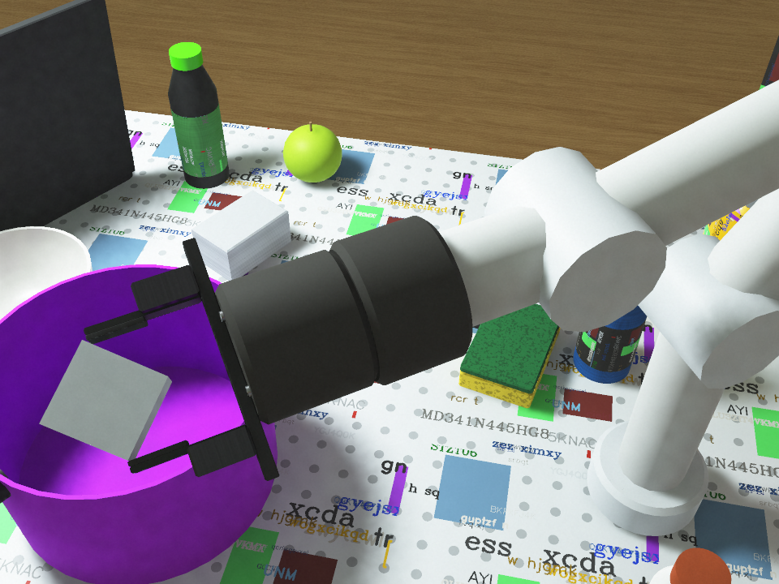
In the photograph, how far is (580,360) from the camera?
709 millimetres

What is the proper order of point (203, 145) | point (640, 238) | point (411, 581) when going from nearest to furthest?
point (640, 238), point (411, 581), point (203, 145)

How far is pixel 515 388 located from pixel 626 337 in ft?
0.31

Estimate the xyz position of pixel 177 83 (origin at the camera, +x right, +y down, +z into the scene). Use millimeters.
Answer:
(-201, -197, 809)

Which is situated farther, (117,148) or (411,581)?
(117,148)

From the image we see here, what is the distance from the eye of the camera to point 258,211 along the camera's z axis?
0.80 metres

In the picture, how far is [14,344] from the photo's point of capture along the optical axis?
61.3 cm

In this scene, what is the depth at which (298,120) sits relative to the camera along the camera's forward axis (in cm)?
210.8

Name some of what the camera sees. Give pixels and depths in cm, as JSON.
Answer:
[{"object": "pot", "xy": [49, 460], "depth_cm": 64.7}, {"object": "block", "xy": [243, 235], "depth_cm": 77.4}]

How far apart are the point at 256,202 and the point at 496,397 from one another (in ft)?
0.97

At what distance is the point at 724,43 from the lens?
7.849 ft

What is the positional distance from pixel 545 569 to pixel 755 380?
260mm

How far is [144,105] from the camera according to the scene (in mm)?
2148

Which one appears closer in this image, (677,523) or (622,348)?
(677,523)

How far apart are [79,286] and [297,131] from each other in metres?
0.32

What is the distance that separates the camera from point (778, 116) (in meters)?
0.40

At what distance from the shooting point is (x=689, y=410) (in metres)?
0.53

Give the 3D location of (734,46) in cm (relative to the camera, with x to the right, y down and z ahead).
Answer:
(96.0, -68.2, 238.0)
